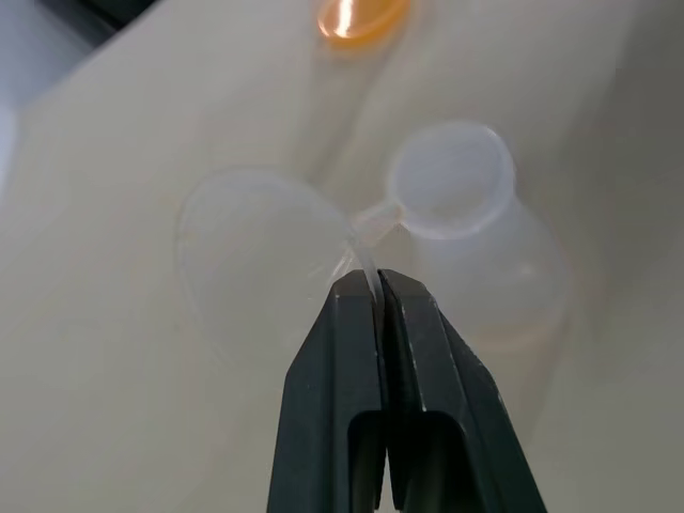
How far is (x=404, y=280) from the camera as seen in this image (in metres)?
0.086

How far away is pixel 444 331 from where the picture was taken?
0.232 ft

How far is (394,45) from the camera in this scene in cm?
33.5

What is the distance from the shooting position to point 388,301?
0.079 m

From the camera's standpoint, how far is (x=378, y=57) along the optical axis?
337 mm

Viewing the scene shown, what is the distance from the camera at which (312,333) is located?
74 mm

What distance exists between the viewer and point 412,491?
0.215 feet

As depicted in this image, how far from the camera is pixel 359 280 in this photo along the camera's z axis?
0.085m

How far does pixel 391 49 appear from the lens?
0.335 metres
